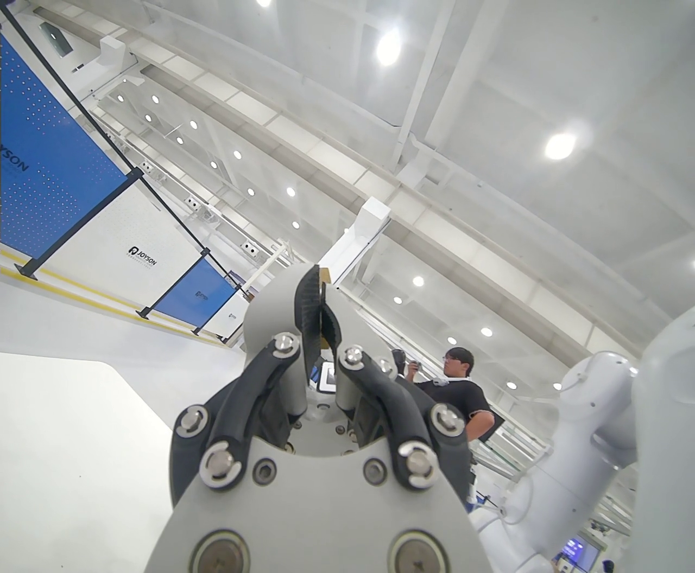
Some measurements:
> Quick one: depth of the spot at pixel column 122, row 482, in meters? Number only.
0.33
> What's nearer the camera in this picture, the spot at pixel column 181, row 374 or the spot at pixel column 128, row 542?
spot at pixel column 128, row 542
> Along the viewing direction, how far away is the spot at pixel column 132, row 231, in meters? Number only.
2.34
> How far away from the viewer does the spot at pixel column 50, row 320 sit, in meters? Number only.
1.56
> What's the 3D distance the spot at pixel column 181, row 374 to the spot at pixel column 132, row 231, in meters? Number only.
1.46
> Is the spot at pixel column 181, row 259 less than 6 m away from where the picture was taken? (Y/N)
Y.
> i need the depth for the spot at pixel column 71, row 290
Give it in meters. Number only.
2.10
